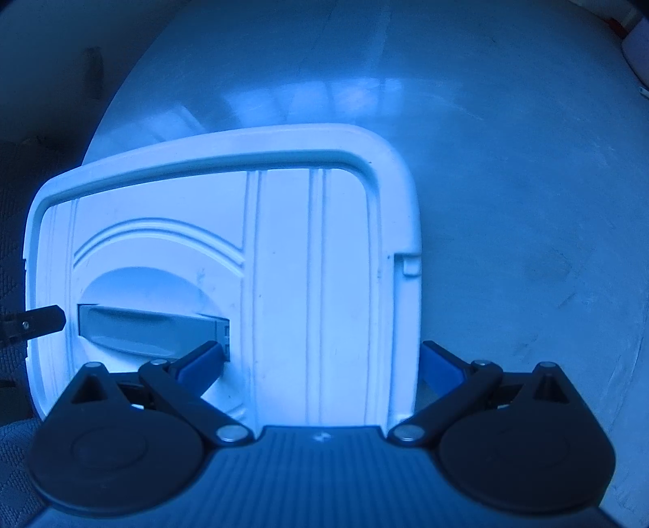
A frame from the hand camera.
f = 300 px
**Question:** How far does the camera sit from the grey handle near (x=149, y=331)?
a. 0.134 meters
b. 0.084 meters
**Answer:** a

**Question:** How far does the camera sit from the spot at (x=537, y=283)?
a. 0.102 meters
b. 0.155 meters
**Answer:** b

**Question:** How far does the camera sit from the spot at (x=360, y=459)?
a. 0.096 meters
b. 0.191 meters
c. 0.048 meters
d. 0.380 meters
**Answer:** c

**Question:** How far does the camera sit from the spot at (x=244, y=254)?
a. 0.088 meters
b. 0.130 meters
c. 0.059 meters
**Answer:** b

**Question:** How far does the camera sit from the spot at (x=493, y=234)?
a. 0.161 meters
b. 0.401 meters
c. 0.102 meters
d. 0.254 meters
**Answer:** a

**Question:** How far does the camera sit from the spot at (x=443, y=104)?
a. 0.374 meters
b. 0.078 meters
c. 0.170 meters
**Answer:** c

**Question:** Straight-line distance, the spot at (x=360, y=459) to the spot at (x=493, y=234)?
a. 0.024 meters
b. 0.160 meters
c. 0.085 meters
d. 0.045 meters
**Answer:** b

